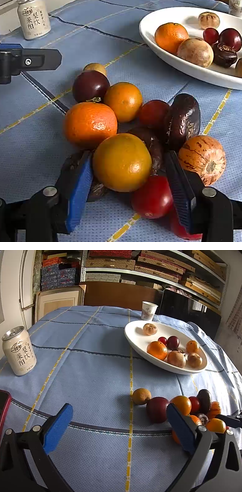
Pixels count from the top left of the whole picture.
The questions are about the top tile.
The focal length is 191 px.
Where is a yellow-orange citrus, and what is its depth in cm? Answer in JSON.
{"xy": [121, 163], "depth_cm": 10.3}
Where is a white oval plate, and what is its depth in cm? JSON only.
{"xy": [222, 82], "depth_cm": 18.9}
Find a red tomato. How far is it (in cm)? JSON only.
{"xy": [151, 197], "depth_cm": 11.1}
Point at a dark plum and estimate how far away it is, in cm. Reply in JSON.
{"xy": [91, 85], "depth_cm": 18.6}
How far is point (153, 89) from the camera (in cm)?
22.1
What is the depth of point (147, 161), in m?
0.11
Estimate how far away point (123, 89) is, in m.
0.17
